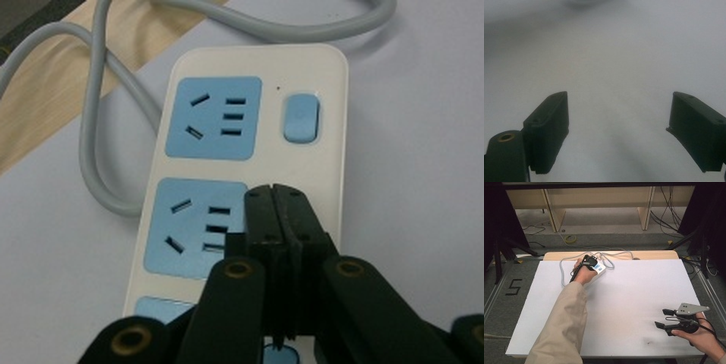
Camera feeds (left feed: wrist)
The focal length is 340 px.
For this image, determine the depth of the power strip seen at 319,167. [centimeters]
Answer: 11.6 centimeters.
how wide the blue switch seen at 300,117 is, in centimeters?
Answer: 1.2 centimeters.
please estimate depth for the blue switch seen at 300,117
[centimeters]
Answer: 12.1 centimeters.
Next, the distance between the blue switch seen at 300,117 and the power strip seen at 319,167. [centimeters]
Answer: 1.9 centimeters.
